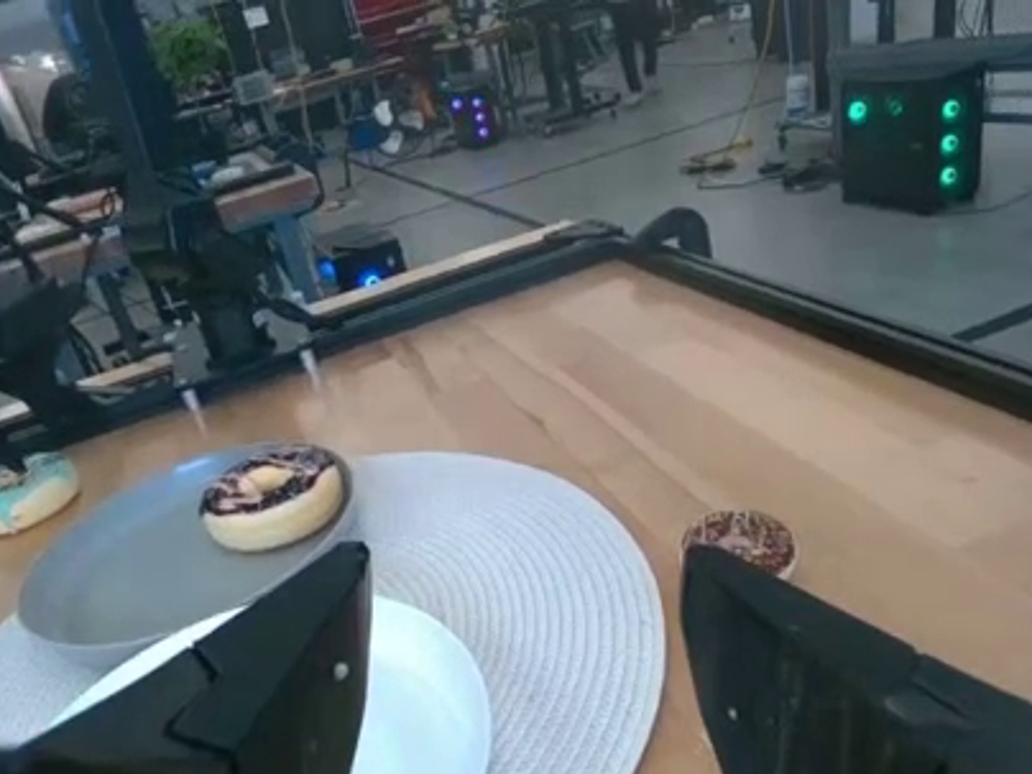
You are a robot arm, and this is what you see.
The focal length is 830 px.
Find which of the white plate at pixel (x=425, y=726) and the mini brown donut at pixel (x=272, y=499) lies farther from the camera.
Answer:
The mini brown donut.
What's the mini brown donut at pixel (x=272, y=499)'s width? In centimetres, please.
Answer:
Roughly 7.8 centimetres.
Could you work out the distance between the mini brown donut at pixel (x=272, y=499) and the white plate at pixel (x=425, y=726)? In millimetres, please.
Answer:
Roughly 186 millimetres.
